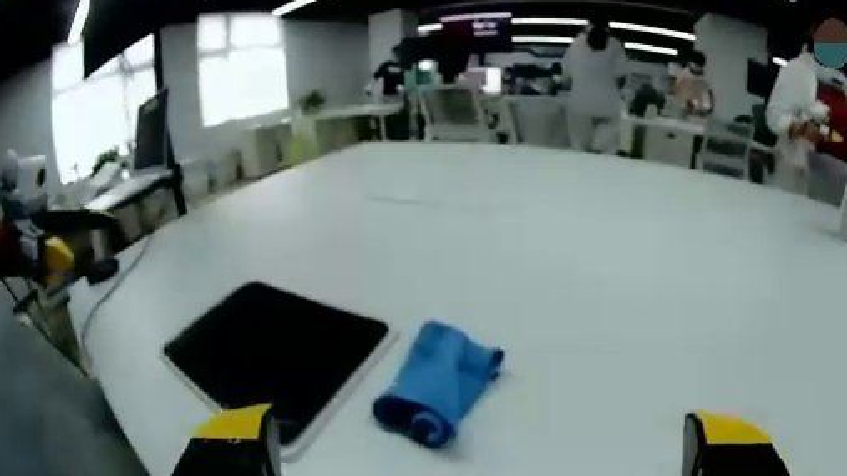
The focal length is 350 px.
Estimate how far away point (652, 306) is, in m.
0.34
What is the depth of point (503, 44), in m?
2.53
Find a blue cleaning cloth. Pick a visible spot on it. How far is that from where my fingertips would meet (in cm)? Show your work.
Where the fingertips would meet: at (498, 401), depth ≈ 12.8 cm
Blue cleaning cloth: at (450, 369), depth ≈ 23.9 cm
Ahead = object depth − fingertip depth = 23.9 − 12.8 = 11.1 cm
Right of the fingertips ≈ -2.5 cm
Down from the fingertips ≈ 2.3 cm
Straight-line distance = √(ahead² + right² + down²) = √(11.1² + (-2.5)² + 2.3²) = 11.6 cm
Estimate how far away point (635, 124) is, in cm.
244.6
